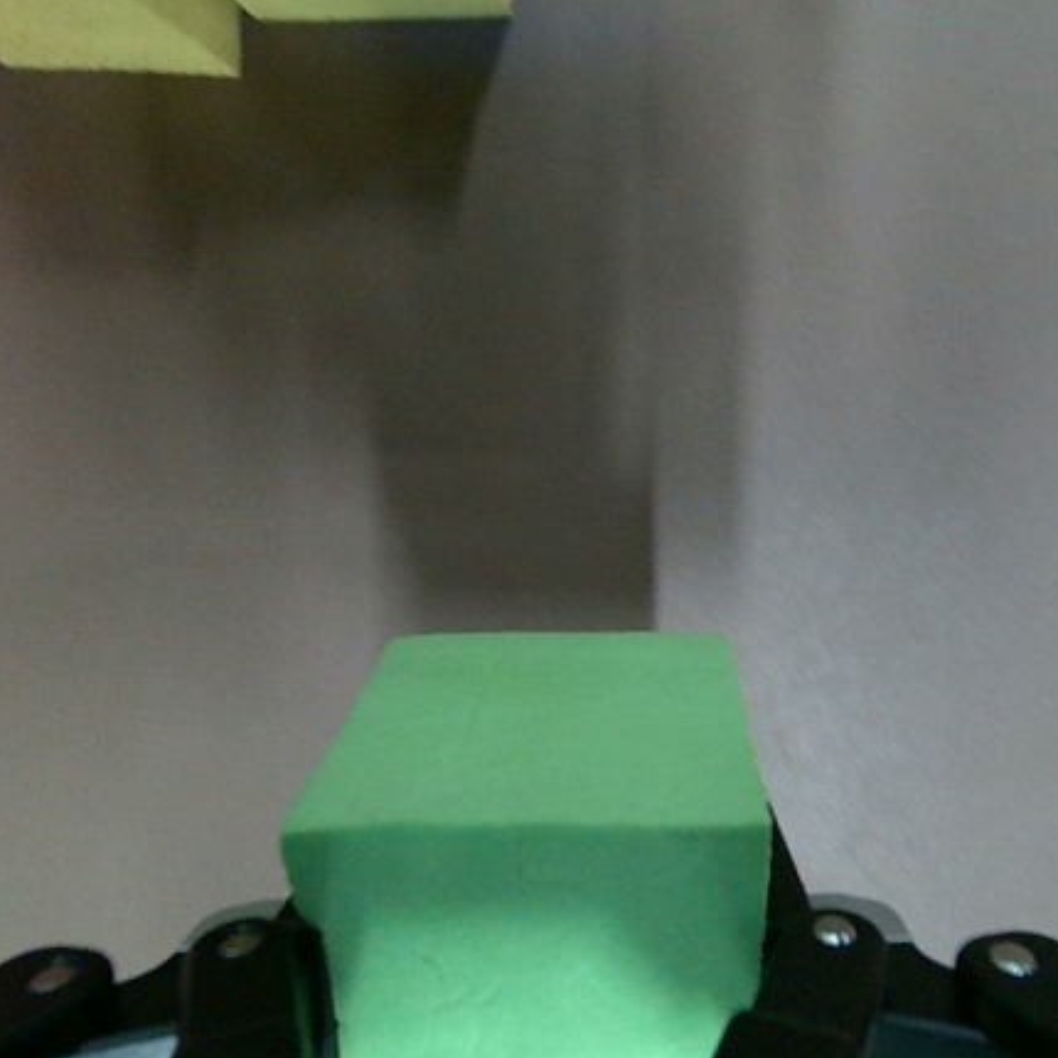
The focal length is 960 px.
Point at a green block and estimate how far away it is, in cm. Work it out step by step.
Pixel: (525, 842)
Endpoints: (284, 856), (768, 856)
Span in the image = 768 - 284 = 484 px
Physical span ≈ 5.8 cm
Depth = focal length * physical span / span in the image = 960 * 5.8 / 484 = 11.5 cm
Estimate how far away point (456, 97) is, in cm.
23.4
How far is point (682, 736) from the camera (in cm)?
13.2
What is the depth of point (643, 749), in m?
0.128
